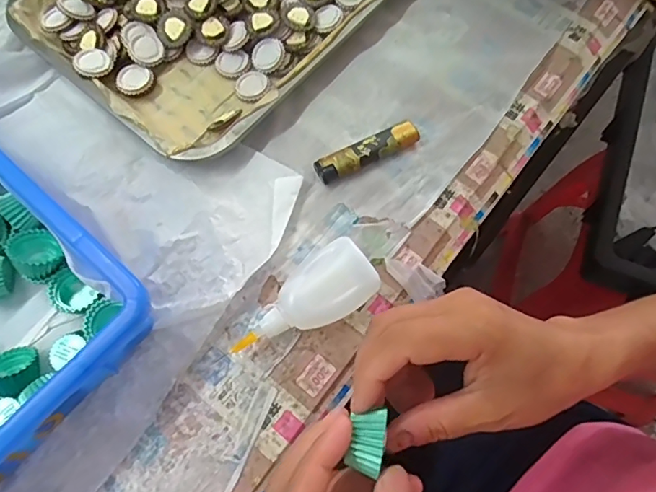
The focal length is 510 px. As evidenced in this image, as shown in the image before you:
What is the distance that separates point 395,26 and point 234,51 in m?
0.138

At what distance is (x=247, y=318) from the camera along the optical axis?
1.118 feet

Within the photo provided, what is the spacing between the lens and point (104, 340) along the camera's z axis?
0.277 metres

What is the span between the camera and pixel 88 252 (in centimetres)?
29.5

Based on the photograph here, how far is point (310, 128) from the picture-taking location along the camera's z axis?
38.8 cm

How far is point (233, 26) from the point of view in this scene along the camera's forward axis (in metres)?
0.409

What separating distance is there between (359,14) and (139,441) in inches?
13.72

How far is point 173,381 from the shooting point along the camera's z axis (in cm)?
32.7

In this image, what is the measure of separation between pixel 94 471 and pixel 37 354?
3.22 inches

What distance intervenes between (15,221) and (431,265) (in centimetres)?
28.2

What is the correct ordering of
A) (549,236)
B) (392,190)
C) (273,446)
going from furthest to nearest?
(549,236), (392,190), (273,446)

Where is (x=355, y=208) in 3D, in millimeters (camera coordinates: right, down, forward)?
(20, -27, 366)

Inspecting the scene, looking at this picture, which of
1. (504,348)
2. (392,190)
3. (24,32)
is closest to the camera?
(504,348)

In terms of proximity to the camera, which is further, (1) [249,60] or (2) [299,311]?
(1) [249,60]

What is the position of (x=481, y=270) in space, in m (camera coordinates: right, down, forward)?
(0.338, 0.055, 1.105)

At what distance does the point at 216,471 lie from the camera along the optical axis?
307 mm

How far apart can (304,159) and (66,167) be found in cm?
17.4

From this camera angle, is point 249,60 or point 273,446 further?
point 249,60

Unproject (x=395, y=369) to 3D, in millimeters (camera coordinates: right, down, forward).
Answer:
(32, 59, 241)

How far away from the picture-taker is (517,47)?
412 mm

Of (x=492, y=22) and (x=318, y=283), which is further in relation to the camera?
(x=492, y=22)

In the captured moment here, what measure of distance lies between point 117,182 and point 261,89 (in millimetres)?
130

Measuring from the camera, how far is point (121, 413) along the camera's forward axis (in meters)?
0.321
